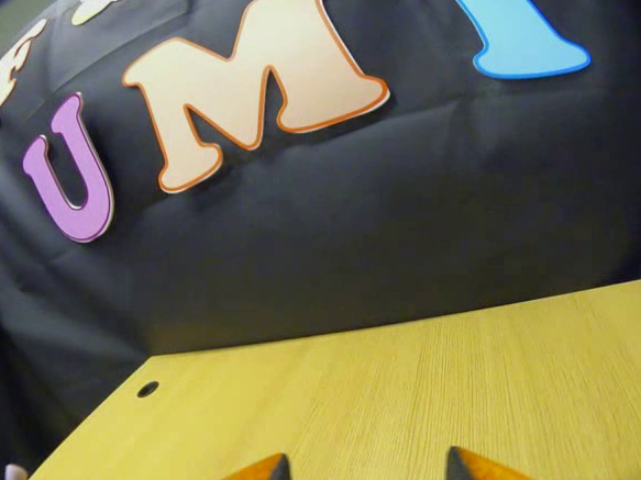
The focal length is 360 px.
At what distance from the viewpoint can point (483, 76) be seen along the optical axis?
387mm

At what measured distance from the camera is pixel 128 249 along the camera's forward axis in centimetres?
62.4

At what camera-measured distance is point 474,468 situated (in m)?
0.10

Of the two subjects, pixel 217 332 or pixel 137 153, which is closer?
pixel 137 153

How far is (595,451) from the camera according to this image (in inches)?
6.61

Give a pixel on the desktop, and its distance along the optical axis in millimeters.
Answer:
(539, 389), 271 millimeters

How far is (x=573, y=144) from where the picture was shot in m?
0.37

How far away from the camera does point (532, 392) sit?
0.27 meters

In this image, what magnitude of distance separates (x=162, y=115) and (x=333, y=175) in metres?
0.31

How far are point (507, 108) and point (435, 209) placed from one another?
190mm

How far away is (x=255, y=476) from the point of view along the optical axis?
0.10 metres

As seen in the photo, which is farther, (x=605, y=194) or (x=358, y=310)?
(x=358, y=310)

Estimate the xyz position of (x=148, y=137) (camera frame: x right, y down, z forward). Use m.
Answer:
(-0.288, -0.209, 0.534)

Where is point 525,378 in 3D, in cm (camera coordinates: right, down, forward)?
(20.8, 15.2, 29.5)

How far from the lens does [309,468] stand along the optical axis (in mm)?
282

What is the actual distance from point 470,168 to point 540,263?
0.18 m

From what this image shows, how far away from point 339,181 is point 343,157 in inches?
1.53
